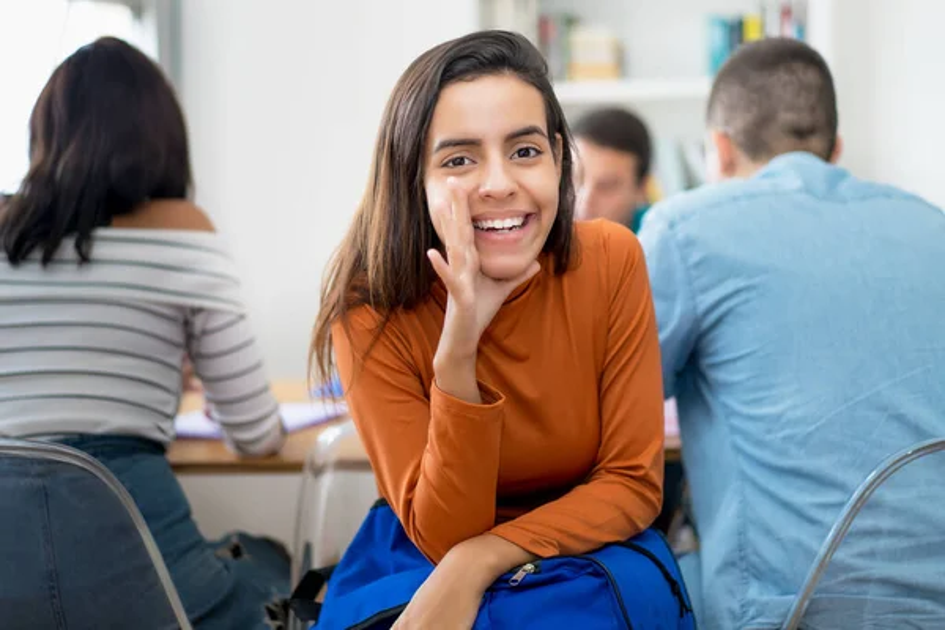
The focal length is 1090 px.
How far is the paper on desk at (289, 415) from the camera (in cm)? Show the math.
Edges: (174, 425), (346, 412)
True size ≈ 34.6 cm
Size in pixels = √((346 − 174)² + (425 − 412)²) = 172 px
Depth = focal length × true size / size in pixels = 1090 × 34.6 / 172 = 219.3 cm
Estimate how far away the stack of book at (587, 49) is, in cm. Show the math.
Edges: (538, 46), (622, 46)
True size ≈ 27.5 cm
Size in pixels = 622 − 538 = 84 px
Depth = focal length × true size / size in pixels = 1090 × 27.5 / 84 = 356.8 cm
